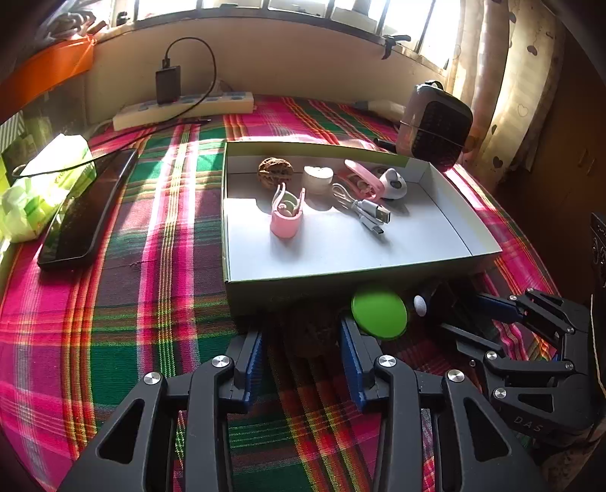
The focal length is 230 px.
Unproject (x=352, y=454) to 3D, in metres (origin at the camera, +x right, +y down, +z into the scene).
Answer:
(0.026, 0.103, 0.088)

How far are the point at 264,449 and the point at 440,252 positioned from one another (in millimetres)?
210

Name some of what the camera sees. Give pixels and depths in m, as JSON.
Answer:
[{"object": "open box", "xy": [341, 280], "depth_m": 0.116}, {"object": "walnut", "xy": [312, 333], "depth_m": 0.110}]

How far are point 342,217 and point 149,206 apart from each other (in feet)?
0.552

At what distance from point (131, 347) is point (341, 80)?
0.615 metres

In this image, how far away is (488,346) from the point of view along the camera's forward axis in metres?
0.099

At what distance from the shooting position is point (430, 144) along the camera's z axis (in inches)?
10.97

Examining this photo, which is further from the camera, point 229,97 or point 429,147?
point 229,97

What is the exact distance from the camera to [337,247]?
0.172 meters

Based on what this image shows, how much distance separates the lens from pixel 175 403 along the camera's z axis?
6.2cm

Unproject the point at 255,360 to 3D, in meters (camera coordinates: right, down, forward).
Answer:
(-0.019, 0.041, 0.085)

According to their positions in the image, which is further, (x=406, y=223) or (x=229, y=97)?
(x=229, y=97)

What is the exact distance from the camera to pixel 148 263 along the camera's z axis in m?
0.134

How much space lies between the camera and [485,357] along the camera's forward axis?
3.66 inches

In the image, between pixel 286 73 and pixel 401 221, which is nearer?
pixel 401 221

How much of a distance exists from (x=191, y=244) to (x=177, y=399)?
0.365ft

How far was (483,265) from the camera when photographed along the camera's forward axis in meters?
0.176

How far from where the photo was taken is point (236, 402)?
6.5 cm
